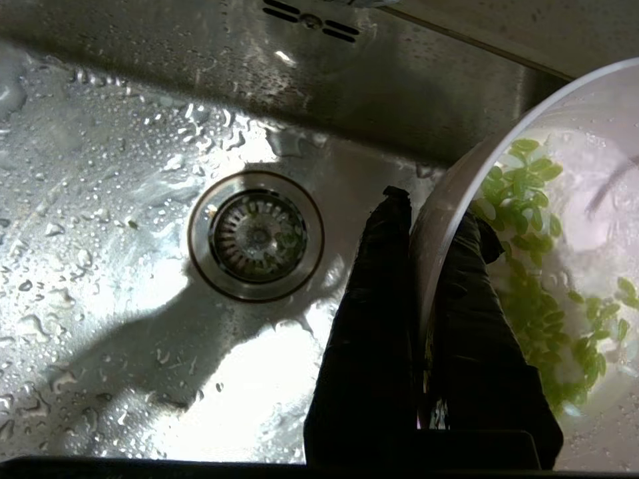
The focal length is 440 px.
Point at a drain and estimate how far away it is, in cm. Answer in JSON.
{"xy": [254, 228], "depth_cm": 41.4}
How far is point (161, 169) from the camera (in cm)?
39.0
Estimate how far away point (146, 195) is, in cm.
38.7
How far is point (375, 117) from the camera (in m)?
0.383
